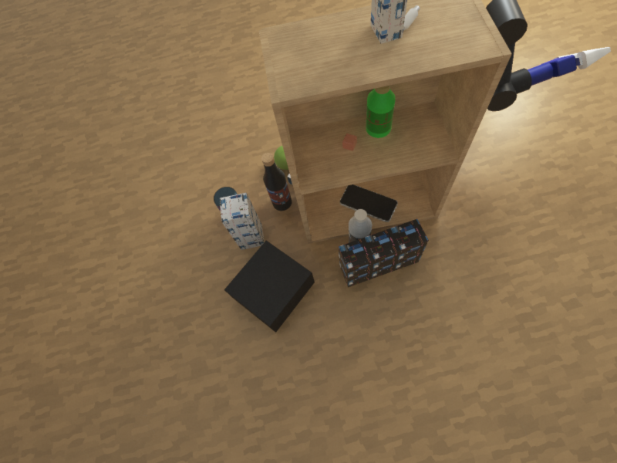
measured depth of the phone located at x=369, y=202 ... 1124mm
the box located at x=241, y=221 observed depth ... 971mm
measured depth of the spot at pixel x=411, y=2 ... 666mm
nearer to lens (the spot at pixel x=352, y=94 / the spot at pixel x=411, y=204) ... the spot at pixel x=352, y=94
3D distance between the phone located at x=369, y=202 and the box located at x=241, y=221 ... 380mm
